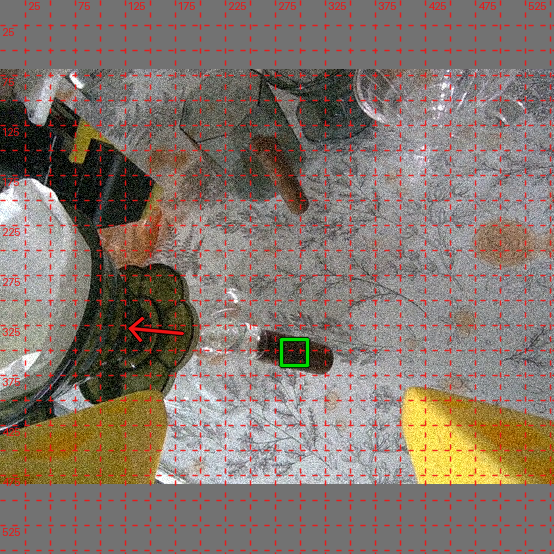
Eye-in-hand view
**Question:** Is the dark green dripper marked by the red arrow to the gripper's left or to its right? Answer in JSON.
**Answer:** {"result": "left"}

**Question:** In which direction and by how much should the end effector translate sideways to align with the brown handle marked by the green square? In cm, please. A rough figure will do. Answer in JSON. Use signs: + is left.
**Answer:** {"left_cm": -1}

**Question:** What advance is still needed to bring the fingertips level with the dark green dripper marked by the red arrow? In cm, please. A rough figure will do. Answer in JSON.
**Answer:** {"result_cm": 7}

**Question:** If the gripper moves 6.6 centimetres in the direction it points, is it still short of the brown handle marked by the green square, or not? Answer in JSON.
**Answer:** {"result": true}

